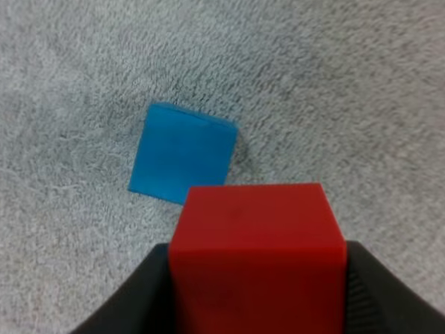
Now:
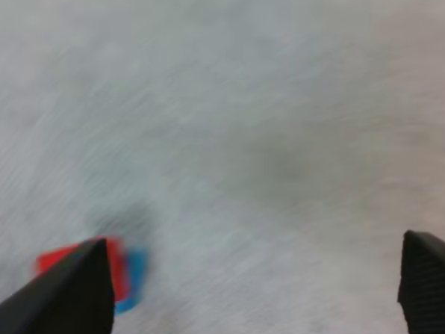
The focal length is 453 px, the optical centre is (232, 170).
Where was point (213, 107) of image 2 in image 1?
out of view
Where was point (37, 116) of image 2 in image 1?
out of view
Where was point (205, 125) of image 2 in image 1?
out of view
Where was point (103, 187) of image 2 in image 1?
[179, 15]
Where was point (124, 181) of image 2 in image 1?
[213, 13]
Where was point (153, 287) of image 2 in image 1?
[234, 175]
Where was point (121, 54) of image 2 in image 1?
out of view
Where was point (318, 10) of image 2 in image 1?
out of view
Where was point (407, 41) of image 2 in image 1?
out of view
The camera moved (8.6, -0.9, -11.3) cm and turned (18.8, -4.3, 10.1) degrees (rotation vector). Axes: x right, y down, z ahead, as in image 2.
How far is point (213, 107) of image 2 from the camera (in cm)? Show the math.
In image 1: out of view, so can't triangulate
Depth by eye ≈ 35.7 cm
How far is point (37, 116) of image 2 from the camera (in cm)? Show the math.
In image 1: out of view, so can't triangulate
Depth by eye ≈ 36.9 cm
